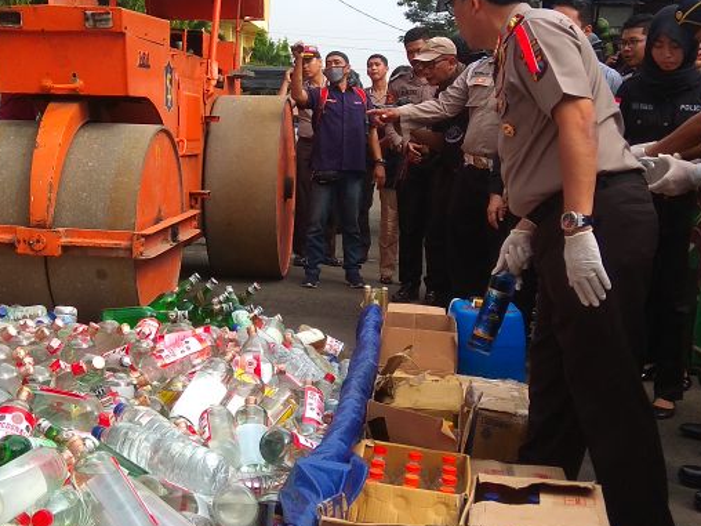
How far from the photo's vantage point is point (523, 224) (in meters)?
4.10

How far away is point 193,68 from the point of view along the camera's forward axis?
8138mm

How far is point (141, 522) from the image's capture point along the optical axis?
310 centimetres

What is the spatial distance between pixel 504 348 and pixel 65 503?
316 centimetres

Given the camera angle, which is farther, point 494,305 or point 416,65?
point 416,65

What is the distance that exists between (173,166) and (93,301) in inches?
44.1

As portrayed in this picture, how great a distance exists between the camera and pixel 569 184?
3362mm

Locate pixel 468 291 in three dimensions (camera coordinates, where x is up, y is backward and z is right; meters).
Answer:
(-0.20, -7.25, 0.82)

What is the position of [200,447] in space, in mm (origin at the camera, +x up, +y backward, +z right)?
(-663, -3689, -539)

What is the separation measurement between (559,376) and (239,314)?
248 cm

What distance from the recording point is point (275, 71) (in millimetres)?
17967

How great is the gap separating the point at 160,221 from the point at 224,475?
10.7 feet

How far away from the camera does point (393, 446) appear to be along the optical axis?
12.2ft

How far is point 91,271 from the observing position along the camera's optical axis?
19.9ft

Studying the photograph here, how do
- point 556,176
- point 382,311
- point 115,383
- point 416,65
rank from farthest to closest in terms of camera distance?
point 416,65, point 382,311, point 115,383, point 556,176

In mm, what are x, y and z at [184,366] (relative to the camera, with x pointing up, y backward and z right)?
(-472, -4678, -762)

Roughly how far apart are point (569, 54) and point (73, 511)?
212cm

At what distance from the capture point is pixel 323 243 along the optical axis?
918 centimetres

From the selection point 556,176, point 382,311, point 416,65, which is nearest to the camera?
point 556,176

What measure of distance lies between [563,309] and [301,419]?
4.12 ft

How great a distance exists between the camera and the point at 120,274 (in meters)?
6.05

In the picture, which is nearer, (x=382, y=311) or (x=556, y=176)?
(x=556, y=176)

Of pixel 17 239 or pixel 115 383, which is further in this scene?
pixel 17 239
